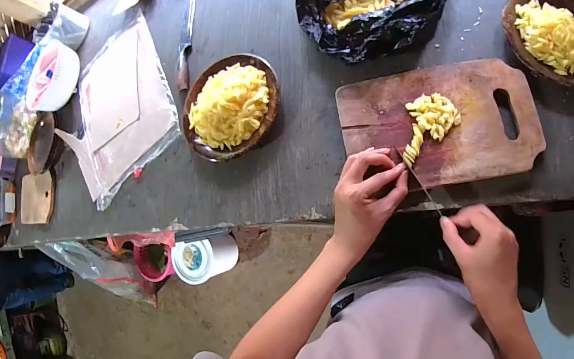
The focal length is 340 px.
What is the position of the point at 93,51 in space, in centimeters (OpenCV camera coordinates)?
(-58.9, -39.7, 85.5)

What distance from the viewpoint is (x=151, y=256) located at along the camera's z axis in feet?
5.285

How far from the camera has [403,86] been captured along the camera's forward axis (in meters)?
0.478

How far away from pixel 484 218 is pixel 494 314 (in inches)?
4.62

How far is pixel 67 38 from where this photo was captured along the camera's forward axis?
0.855 m

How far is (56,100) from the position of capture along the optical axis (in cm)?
82.8

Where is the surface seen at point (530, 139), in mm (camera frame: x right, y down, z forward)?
(338, -70, 392)

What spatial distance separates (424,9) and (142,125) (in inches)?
23.32

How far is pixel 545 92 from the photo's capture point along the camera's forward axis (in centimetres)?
40.2

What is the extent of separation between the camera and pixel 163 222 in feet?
2.111

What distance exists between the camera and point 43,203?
2.796 ft

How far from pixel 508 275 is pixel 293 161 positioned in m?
0.357

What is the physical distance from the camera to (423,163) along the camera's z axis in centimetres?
45.5

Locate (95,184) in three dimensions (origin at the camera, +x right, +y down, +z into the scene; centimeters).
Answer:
(-47.7, -0.3, 75.0)

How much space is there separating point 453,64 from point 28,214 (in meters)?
1.204

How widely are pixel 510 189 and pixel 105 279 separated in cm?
158.6

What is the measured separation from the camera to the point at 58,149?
32.33 inches
